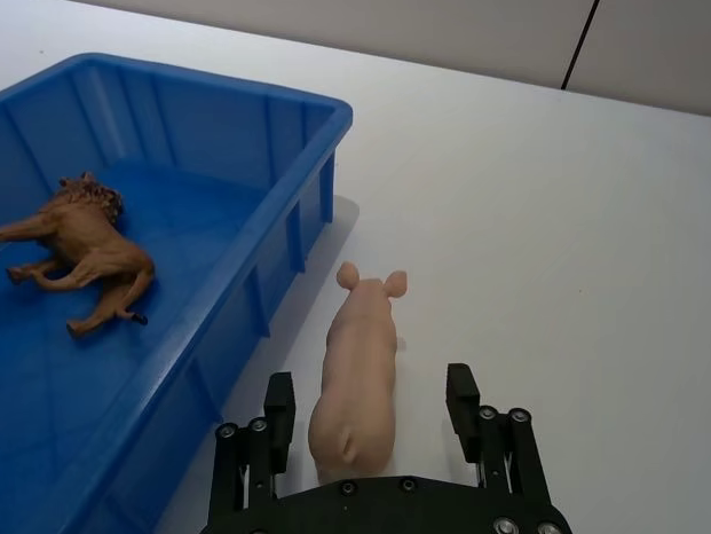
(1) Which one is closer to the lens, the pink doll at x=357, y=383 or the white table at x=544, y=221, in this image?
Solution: pink doll
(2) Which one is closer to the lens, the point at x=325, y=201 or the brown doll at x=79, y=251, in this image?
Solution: brown doll at x=79, y=251
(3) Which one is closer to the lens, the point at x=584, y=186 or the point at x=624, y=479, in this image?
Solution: point at x=624, y=479
